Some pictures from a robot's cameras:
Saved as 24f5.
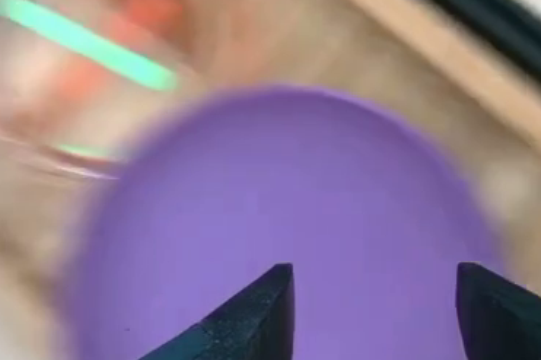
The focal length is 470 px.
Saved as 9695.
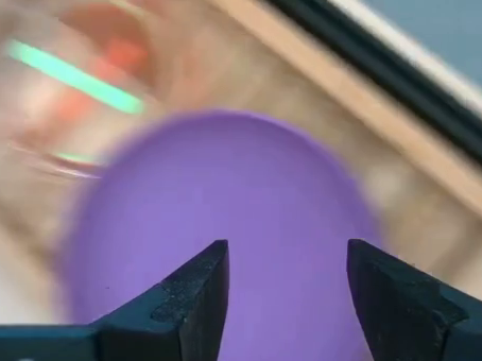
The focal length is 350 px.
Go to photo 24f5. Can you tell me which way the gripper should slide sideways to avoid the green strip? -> Right
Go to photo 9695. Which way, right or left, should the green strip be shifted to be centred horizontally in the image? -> Right
